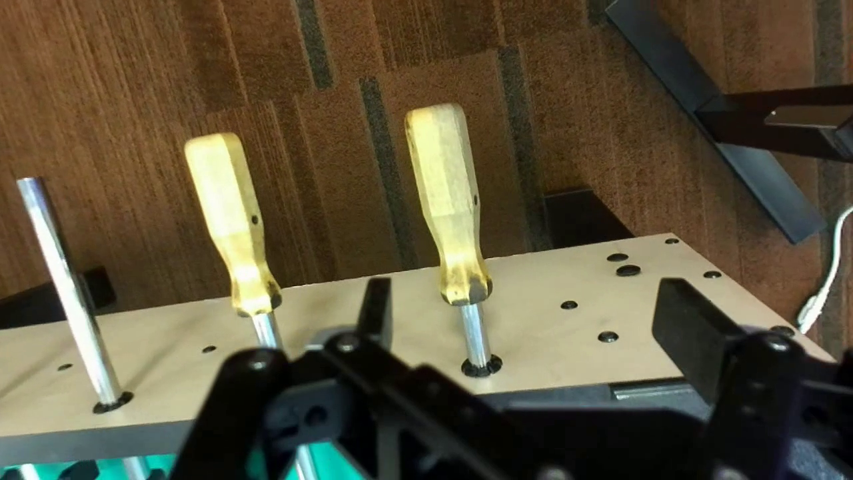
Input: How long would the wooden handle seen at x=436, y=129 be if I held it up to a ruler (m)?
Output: Approx. 0.125 m.
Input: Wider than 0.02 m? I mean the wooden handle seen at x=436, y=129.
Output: Yes.
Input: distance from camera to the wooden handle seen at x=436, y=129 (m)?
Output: Approx. 0.282 m.
